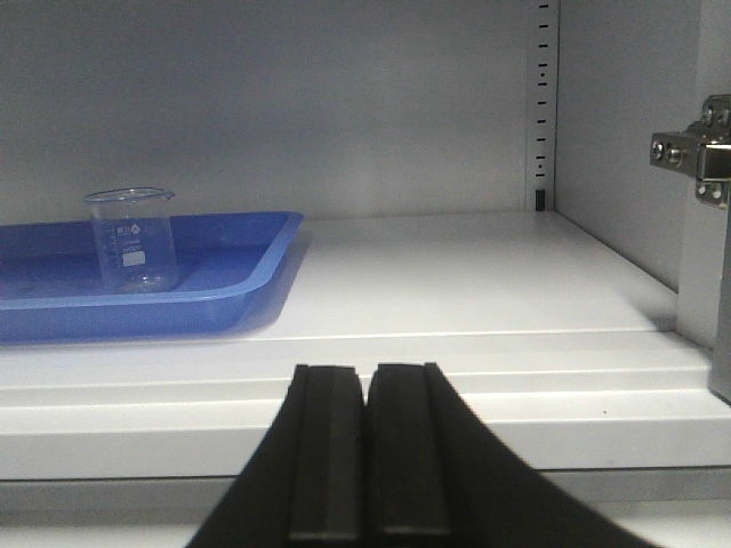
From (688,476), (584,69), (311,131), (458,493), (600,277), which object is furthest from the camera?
(311,131)

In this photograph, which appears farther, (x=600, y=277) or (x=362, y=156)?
(x=362, y=156)

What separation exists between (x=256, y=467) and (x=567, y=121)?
591 mm

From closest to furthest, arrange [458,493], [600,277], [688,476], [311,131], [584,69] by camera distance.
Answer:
[458,493], [688,476], [600,277], [584,69], [311,131]

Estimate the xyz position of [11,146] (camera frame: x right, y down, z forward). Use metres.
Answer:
(-0.419, -0.130, 0.673)

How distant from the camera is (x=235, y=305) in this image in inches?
13.16

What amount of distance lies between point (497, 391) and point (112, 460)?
18.2 cm

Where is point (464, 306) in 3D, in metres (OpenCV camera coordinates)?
(0.065, 0.033, 0.373)

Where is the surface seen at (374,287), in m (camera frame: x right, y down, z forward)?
(0.006, 0.023, 0.425)

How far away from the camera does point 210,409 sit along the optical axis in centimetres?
27.3

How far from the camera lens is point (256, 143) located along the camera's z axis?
662mm

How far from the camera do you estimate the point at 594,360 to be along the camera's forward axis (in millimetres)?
282

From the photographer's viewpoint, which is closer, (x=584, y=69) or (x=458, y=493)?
(x=458, y=493)

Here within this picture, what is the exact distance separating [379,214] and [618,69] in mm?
306

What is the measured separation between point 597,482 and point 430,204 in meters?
0.445

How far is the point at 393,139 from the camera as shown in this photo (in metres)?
0.655

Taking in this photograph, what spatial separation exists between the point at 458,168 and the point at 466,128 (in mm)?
46

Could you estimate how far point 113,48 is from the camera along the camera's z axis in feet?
2.109

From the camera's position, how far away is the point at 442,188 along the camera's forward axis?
2.183ft

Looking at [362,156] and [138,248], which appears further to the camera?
[362,156]

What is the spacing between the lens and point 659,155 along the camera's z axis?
0.280 meters

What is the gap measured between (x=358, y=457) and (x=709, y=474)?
9.52 inches

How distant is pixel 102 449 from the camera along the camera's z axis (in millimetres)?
261
